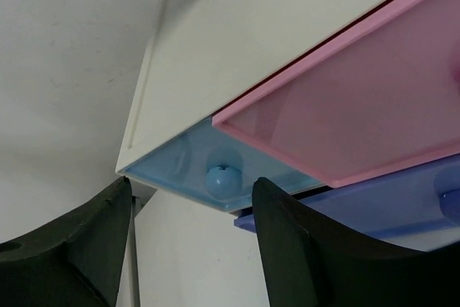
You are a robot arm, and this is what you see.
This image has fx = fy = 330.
| farther from viewpoint the pink drawer near (365, 109) vs the blue container near (416, 199) | blue container |
| the blue knob near (222, 178) distance from lens (centimeters) | 15.8 |
| object width the blue knob near (222, 178) (centimeters) | 1.8 |
| camera range to the light-blue drawer near (178, 167) (centimeters) | 16.1 |
